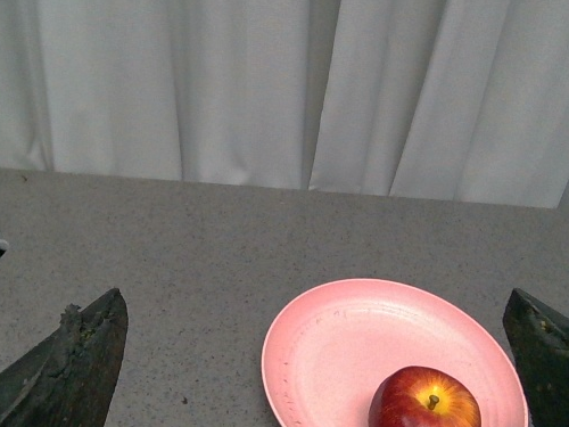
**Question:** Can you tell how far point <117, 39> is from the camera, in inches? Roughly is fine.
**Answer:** 24 in from the camera.

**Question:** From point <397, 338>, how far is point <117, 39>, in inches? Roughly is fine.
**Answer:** Looks like 20 in.

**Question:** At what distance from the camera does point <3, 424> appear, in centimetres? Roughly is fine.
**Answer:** The camera is 6 cm from point <3, 424>.

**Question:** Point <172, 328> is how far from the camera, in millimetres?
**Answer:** Depth: 451 mm.

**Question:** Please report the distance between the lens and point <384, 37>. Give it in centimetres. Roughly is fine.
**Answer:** About 59 cm.

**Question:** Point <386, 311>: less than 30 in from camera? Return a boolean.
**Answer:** true

